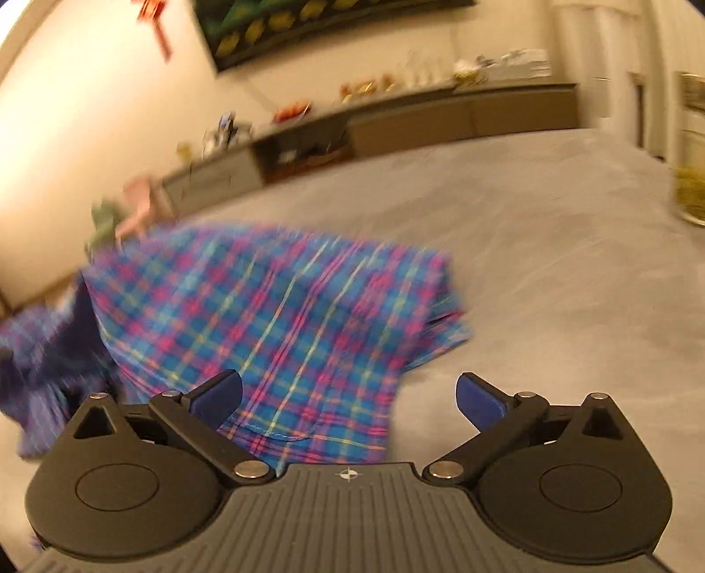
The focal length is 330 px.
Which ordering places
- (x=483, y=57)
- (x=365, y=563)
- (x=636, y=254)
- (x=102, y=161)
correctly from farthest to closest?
(x=102, y=161), (x=483, y=57), (x=636, y=254), (x=365, y=563)

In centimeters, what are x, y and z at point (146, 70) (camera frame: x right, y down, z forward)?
(-119.1, -132.1, 124.8)

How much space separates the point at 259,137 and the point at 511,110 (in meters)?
1.14

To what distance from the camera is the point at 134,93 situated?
4.359ft

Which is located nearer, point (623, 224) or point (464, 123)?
point (623, 224)

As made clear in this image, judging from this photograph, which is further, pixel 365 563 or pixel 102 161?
pixel 102 161

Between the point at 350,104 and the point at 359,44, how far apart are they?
38.5 cm

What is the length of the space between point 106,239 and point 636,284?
2632 millimetres

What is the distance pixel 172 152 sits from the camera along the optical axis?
162.0 cm

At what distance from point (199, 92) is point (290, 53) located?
0.54 metres

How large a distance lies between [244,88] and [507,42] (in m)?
1.39

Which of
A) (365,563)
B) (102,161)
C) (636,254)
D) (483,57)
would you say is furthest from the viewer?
(102,161)

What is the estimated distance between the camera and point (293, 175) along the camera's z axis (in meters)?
1.45

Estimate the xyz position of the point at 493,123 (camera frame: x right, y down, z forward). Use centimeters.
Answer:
(60.5, -78.9, 121.0)

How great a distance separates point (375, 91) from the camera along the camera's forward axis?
1.39 m

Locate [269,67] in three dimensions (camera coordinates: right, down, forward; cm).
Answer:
(-44.1, -119.6, 132.8)

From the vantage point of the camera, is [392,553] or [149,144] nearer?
[392,553]

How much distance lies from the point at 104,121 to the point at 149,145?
1.413ft

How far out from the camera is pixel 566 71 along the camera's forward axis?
3.361ft

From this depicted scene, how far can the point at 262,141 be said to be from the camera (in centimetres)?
147.5

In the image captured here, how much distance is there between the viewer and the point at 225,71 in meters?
1.27

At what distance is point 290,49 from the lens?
4.154 feet

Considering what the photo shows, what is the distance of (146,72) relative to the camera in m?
1.25
